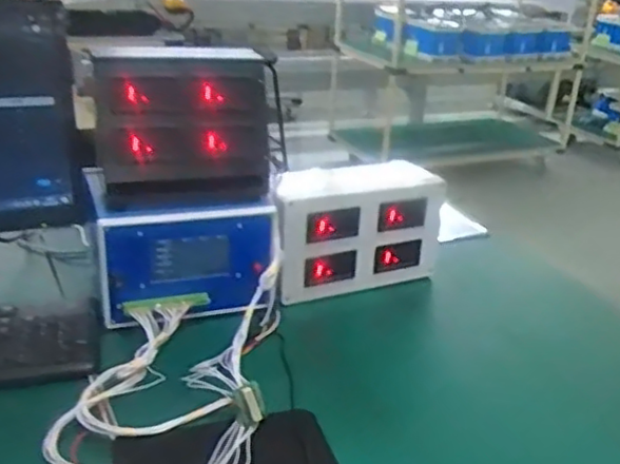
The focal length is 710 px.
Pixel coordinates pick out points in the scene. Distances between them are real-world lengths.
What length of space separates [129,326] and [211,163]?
8.62 inches

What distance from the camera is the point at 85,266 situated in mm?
1043

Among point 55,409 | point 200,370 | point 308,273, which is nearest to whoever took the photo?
point 55,409

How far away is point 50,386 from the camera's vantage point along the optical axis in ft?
2.474

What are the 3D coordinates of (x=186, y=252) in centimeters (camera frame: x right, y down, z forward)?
(-14.8, 2.5, 86.4)

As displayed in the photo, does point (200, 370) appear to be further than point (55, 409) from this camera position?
Yes

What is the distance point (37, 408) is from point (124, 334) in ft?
0.510

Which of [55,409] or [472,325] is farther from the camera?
[472,325]

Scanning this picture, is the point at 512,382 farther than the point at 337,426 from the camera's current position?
Yes

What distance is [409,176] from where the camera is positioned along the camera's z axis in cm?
95.1

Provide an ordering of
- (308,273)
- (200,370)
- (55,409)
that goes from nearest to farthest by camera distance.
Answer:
(55,409) < (200,370) < (308,273)

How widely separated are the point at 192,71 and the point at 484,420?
0.527 m

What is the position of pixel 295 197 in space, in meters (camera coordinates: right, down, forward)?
(-0.017, -0.042, 0.890)

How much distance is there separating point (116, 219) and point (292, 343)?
248 millimetres

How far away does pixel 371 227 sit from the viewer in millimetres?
949

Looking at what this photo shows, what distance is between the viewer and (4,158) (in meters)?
0.910

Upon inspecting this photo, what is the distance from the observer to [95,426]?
689 mm

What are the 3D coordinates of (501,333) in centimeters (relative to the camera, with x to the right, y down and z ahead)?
(25.6, 13.6, 93.5)

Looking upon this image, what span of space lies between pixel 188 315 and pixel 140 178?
0.566ft

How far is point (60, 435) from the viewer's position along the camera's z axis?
67.6 cm

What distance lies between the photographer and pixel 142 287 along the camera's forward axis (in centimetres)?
84.9

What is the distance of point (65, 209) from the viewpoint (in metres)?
0.949

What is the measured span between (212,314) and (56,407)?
0.227 meters
